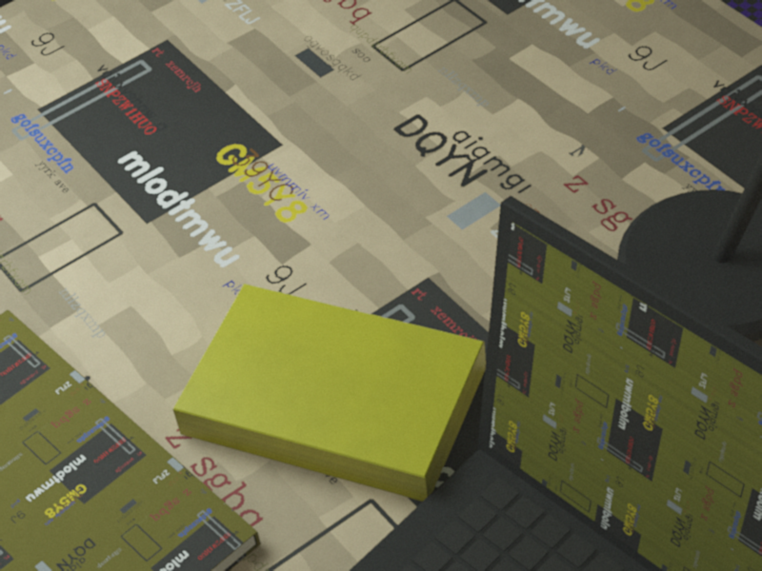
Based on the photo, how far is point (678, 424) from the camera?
2.673 feet

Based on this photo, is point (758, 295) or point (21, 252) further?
point (21, 252)

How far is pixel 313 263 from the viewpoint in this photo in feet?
3.550

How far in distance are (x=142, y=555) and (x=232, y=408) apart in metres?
0.104

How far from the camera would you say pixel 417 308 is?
104.8 centimetres

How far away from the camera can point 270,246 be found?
1.095 m

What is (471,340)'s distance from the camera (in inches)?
39.05

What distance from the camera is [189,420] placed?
981mm

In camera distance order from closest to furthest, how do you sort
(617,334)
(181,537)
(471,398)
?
(617,334), (181,537), (471,398)

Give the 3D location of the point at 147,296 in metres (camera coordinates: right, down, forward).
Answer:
(-0.155, 0.007, 1.076)

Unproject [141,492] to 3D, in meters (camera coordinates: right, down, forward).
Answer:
(-0.141, 0.122, 0.956)

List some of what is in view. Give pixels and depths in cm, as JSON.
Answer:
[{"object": "box", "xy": [332, 391], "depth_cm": 97.6}]

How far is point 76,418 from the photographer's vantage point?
99.6 cm

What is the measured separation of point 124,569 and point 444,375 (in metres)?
0.219

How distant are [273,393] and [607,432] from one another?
0.719ft

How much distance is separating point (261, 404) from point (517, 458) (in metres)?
0.158

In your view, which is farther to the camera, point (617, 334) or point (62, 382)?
point (62, 382)

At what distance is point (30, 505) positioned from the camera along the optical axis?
957 mm
